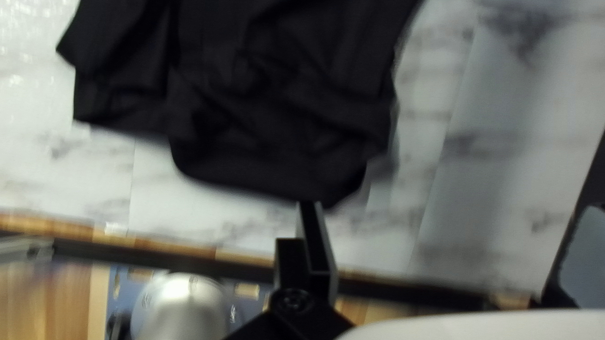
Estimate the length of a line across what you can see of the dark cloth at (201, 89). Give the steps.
Actual size ≈ 29.9 cm
Edge pixels: (75, 89), (392, 89)
Size in pixels = 392 - 75 = 317 px
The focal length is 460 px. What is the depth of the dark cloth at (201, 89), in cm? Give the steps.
Depth = focal length · actual size / size in pixels = 460 · 29.9 / 317 = 43.4 cm
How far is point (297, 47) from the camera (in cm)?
42.1
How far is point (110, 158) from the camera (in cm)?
47.2
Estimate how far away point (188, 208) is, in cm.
48.7
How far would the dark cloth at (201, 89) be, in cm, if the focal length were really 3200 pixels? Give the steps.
Depth = focal length · actual size / size in pixels = 3200 · 29.9 / 317 = 301.8 cm
